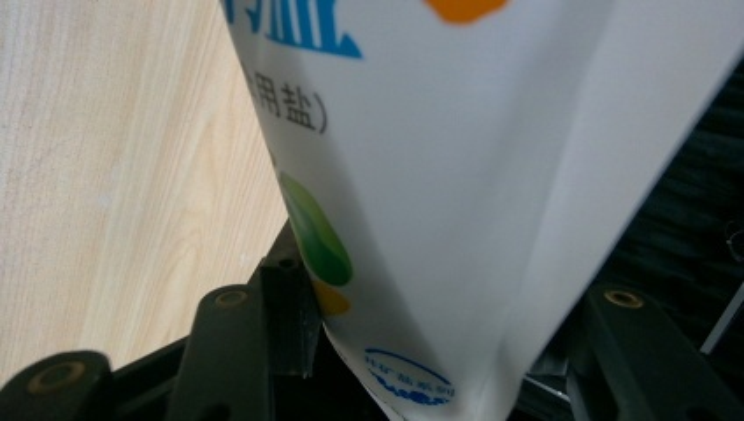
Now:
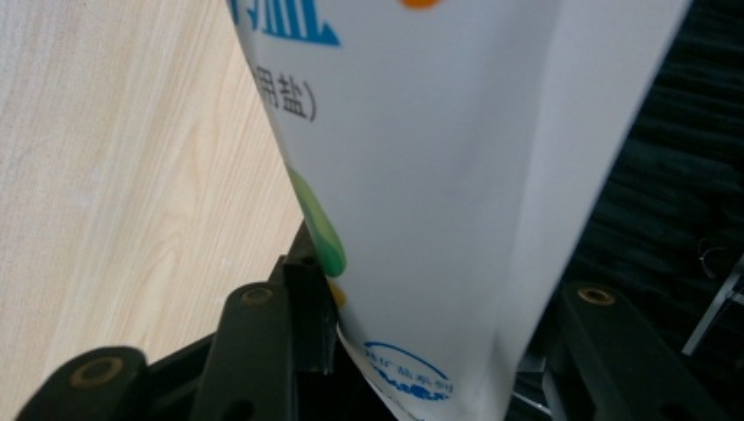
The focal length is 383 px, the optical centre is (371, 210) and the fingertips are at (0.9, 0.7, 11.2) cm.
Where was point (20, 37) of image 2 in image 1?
[34, 36]
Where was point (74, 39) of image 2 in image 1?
[87, 36]
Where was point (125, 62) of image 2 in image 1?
[139, 58]
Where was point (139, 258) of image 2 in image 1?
[161, 256]
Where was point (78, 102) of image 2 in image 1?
[94, 101]
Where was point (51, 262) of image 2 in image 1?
[75, 262]
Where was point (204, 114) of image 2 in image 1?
[219, 109]
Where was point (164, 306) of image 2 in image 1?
[186, 303]
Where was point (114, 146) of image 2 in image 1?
[132, 144]
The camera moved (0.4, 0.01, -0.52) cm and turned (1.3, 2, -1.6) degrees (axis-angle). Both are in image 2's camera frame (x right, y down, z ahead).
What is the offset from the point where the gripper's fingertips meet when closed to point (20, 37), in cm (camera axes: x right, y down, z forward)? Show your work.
Same point in image 1: (34, 36)
Lens distortion: small
Corrected for the turn = (34, 36) rotated by (-1.3, -2, 1.6) degrees = (18, 31)
Shift in y = 31 − 37 = -6 px, too small to triangulate
Estimated depth ≈ 13.4 cm
Right of the camera = (x − centre x) × depth ÷ focal length = (20 − 371) × 13.4 ÷ 383 = -12.3 cm
Down from the camera = (y − centre y) × depth ÷ focal length = (37 − 210) × 13.4 ÷ 383 = -6.1 cm
Offset = (right, down, depth) − fingertips = (-12.3, -6.1, 13.4) − (0.9, 0.7, 11.2) = (-13.2, -6.8, 2.2) cm
Between the fingers? no
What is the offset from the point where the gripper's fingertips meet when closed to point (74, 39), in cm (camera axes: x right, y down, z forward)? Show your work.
Same point in image 1: (87, 36)
Lens distortion: small
Corrected for the turn = (87, 36) rotated by (-1.3, -2, 1.6) degrees = (74, 34)
Shift in y = 34 − 39 = -5 px, too small to triangulate
Estimated depth ≈ 15.0 cm
Right of the camera ≈ -11.8 cm
Down from the camera ≈ -6.8 cm
Offset = (right, down, depth) − fingertips = (-11.8, -6.8, 15.0) − (0.9, 0.7, 11.2) = (-12.7, -7.5, 3.8) cm
Between the fingers? no
